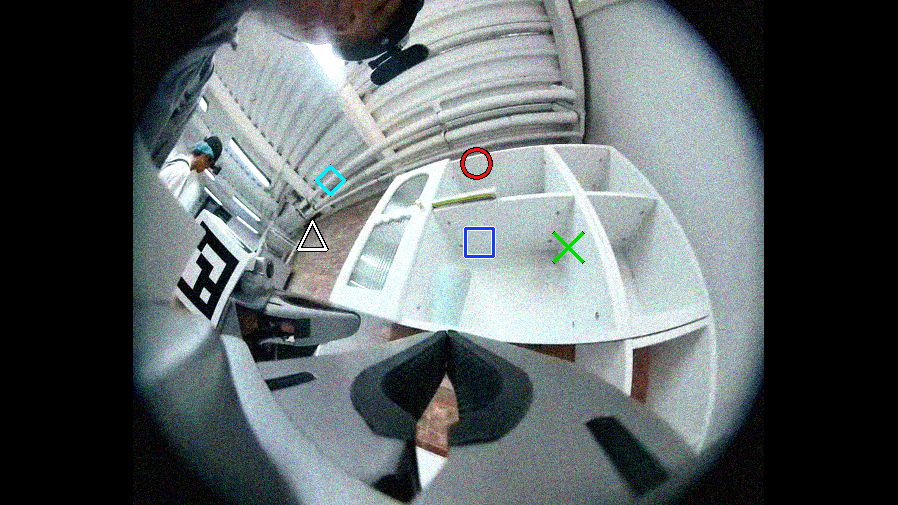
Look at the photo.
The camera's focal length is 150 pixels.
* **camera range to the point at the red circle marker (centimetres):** 56.2
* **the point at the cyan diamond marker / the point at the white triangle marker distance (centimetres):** 110.9
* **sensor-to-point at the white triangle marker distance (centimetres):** 191.6
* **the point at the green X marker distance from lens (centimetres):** 35.6
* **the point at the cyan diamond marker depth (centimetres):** 140.2
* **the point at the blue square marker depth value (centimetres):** 52.0
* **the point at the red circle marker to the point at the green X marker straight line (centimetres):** 47.2
